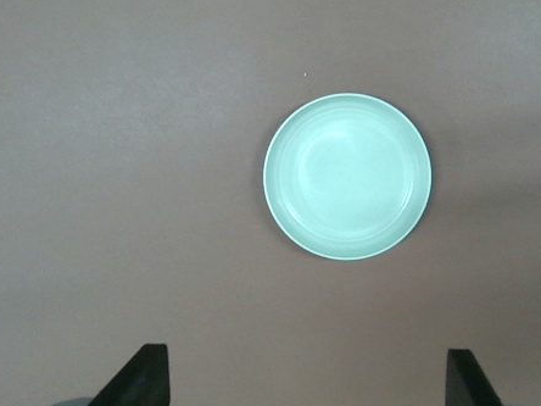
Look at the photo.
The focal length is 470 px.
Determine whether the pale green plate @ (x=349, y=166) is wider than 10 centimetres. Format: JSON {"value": true}
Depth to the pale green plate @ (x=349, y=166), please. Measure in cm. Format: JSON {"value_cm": 54.1}
